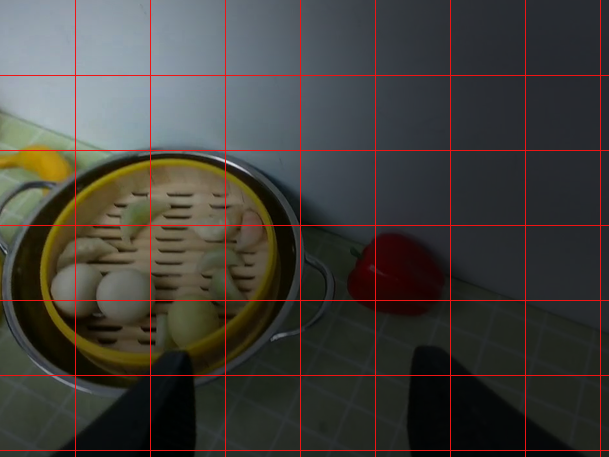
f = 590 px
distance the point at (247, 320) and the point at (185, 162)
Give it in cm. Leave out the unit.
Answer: 17.1
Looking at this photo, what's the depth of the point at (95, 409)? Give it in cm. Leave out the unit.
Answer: 53.9
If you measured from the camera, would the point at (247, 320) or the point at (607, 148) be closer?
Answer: point at (607, 148)
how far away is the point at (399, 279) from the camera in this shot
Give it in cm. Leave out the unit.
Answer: 55.9
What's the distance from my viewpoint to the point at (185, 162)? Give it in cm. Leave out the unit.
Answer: 57.3
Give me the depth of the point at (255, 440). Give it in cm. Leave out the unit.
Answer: 52.9
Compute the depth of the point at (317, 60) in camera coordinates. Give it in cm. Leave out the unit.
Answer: 47.3
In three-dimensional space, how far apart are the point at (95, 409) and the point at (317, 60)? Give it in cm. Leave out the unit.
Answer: 37.0
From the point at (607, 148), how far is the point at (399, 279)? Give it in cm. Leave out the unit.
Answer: 20.9
